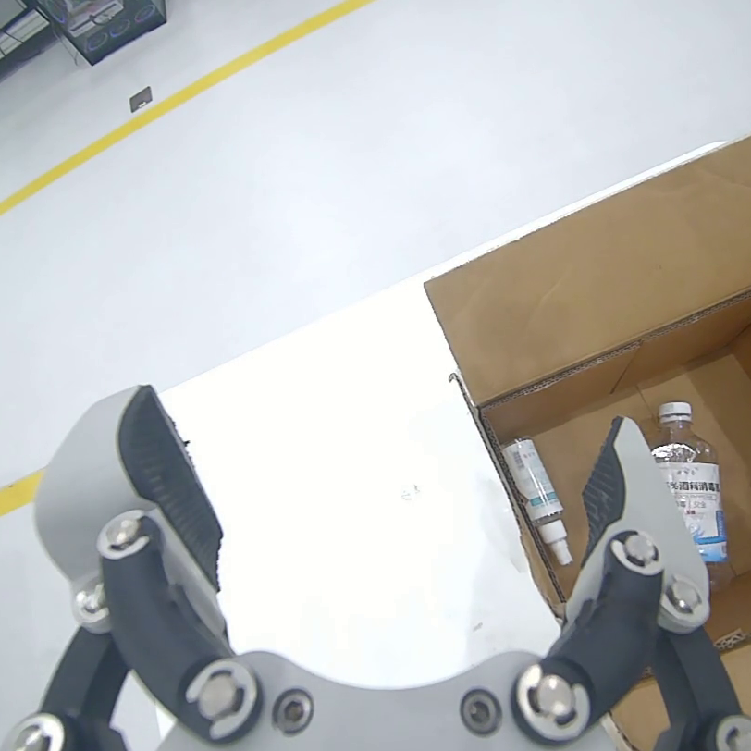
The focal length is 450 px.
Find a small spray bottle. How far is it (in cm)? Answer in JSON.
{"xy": [525, 468], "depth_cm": 47.6}
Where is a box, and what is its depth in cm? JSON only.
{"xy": [682, 285], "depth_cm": 34.9}
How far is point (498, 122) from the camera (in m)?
1.411
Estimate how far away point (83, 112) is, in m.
2.008
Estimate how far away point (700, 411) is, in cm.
48.0
